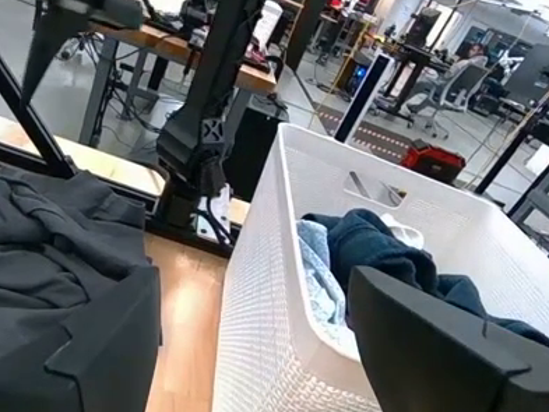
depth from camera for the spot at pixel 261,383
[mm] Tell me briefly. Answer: The camera is 296mm from the spot at pixel 261,383.
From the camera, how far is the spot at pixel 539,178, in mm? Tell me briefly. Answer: 3802mm.
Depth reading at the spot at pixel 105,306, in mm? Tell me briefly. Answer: Its depth is about 78mm.
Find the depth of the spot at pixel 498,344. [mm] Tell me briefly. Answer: That's 72mm.
